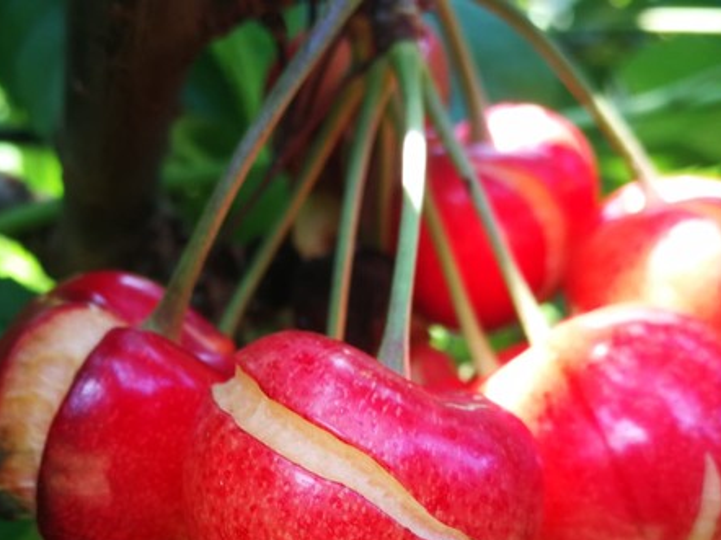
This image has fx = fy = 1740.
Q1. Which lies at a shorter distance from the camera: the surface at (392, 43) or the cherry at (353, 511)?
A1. The cherry at (353, 511)

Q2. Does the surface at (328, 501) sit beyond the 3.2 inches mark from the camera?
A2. Yes

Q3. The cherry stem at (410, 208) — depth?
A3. 5.3 inches

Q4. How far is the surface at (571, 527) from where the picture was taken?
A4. 5.2 inches

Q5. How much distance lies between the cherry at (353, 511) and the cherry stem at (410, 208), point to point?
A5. 1.1 inches

